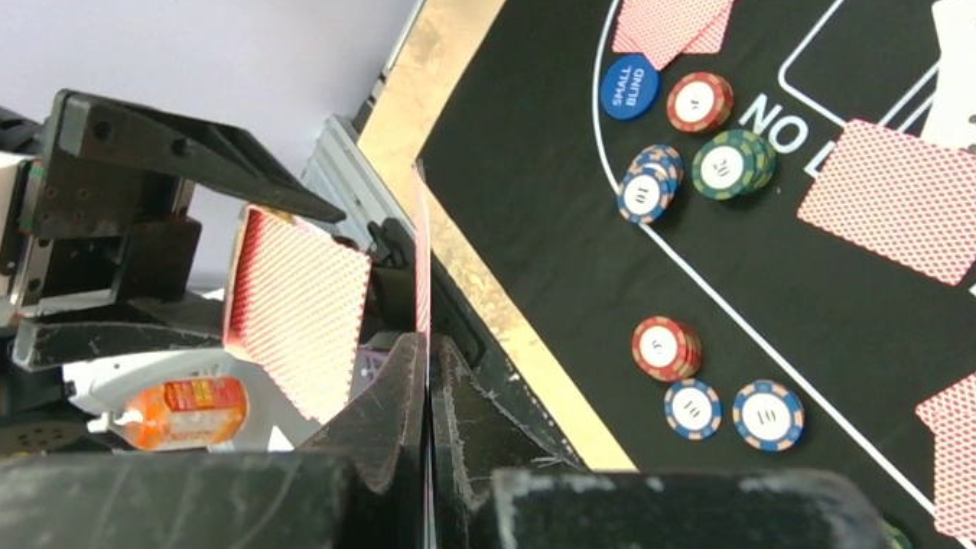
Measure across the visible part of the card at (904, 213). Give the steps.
Actual size ≈ 6.3 cm
Edges: (886, 256), (934, 145)
Size in pixels = √((934 − 886)² + (256 − 145)²) = 121 px
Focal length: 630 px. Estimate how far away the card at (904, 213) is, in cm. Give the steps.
Distance from the camera = focal length × actual size ÷ size in pixels = 630 × 6.3 ÷ 121 = 32.8 cm
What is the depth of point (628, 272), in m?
0.466
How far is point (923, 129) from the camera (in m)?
0.335
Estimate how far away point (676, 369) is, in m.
0.414
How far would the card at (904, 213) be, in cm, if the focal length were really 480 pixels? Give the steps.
Distance from the camera = focal length × actual size ÷ size in pixels = 480 × 6.3 ÷ 121 = 25.0 cm
